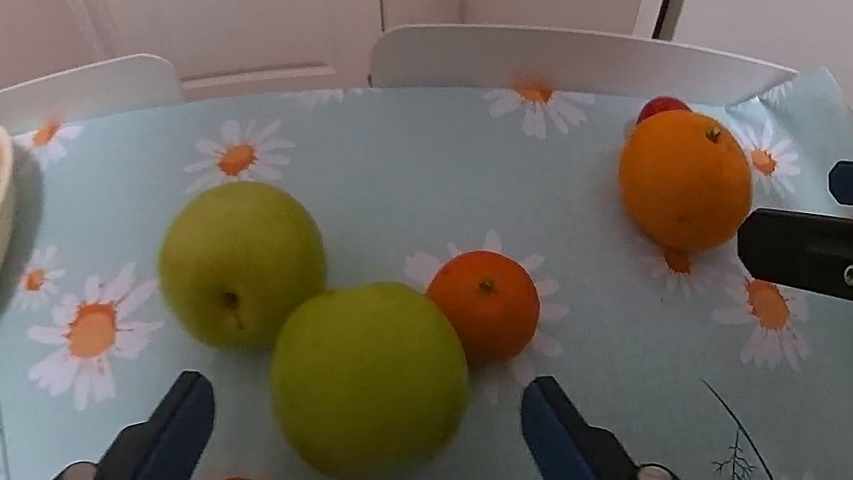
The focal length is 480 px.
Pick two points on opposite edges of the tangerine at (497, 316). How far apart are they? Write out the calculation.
Actual size ≈ 3.6 cm
Opposite edges: (458, 255), (521, 352)
Size in the image = √((521 − 458)² + (352 − 255)²) = 116 px
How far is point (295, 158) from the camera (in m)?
0.210
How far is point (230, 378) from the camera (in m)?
0.154
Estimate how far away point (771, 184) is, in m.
0.188
